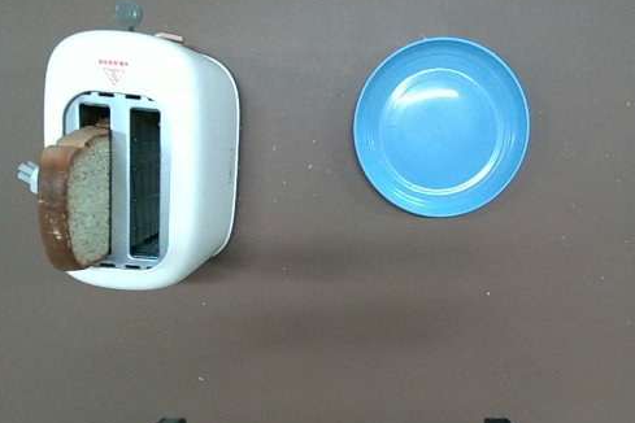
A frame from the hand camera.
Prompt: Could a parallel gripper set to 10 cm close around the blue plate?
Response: nope

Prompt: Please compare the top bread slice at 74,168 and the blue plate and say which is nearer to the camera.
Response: the top bread slice

